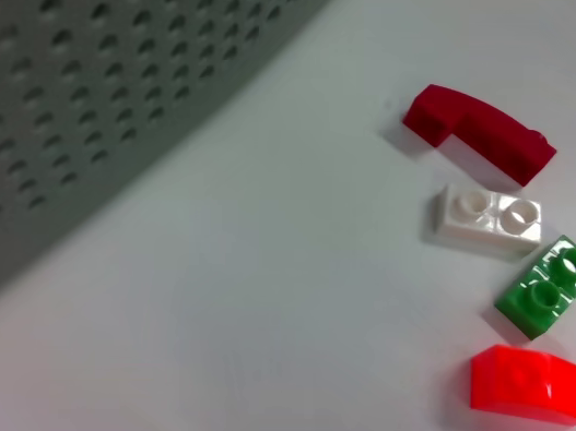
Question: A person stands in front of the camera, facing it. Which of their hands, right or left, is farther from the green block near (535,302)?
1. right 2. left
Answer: 1

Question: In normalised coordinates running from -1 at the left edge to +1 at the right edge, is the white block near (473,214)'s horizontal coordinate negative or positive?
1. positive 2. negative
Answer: 1

